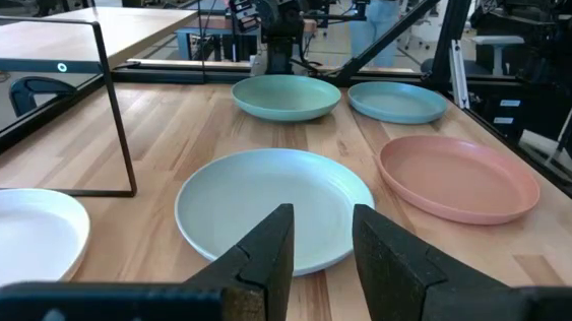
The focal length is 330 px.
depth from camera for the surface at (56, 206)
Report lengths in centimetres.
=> 33.9 centimetres.
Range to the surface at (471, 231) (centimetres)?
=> 33.5 centimetres.
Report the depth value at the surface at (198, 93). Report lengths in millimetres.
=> 681 millimetres.
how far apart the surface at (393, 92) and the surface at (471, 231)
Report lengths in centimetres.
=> 42.0 centimetres.
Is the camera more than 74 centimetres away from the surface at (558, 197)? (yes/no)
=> No.
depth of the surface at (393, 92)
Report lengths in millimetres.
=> 693 millimetres.
